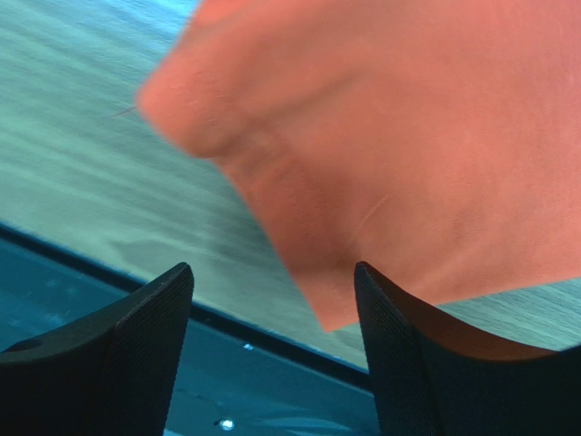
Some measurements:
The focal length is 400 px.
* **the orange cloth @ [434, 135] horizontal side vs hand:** right
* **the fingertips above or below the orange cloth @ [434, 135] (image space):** below
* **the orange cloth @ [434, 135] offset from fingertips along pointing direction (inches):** 0.6
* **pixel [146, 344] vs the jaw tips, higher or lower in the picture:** lower
